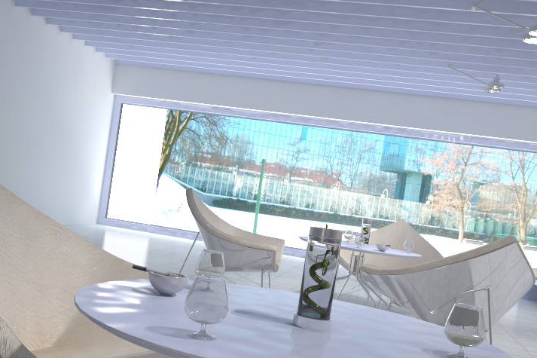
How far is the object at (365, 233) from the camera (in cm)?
455.4
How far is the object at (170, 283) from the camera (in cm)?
136.9
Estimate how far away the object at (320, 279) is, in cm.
124.8
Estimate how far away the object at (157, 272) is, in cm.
138.0
